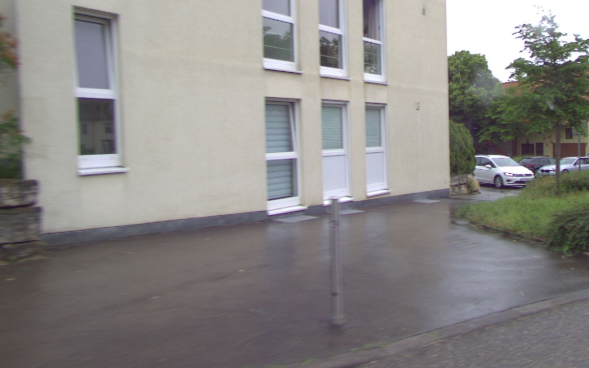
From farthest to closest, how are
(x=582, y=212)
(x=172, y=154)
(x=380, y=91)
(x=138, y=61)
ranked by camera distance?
(x=380, y=91)
(x=172, y=154)
(x=138, y=61)
(x=582, y=212)

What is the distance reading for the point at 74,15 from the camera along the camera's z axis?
23.3 feet

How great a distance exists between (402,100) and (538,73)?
360 cm

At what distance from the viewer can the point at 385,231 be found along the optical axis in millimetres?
12646

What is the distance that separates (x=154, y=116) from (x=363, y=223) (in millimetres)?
5858

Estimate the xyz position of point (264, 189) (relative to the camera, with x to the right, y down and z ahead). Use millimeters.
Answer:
(-567, 98, 9464)

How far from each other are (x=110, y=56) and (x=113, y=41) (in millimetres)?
221

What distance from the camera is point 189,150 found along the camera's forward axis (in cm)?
825

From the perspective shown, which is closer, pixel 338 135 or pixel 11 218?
pixel 11 218

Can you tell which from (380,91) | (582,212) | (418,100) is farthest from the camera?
(418,100)

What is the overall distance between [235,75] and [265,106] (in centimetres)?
115

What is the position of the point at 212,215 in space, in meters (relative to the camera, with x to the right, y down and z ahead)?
(-1.38, 0.51, 8.58)

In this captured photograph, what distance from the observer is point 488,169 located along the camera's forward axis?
22.7m

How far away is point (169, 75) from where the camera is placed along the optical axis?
313 inches

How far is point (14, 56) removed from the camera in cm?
664

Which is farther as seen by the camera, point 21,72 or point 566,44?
point 566,44

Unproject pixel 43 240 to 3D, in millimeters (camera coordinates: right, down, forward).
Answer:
(-2930, 622, 6148)

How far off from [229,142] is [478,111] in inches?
1640

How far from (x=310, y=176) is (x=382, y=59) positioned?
13.5ft

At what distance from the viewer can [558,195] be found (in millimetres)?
9754

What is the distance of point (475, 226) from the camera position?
29.8 ft

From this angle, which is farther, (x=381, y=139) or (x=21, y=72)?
(x=381, y=139)

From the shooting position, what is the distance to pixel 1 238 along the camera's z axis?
583 cm
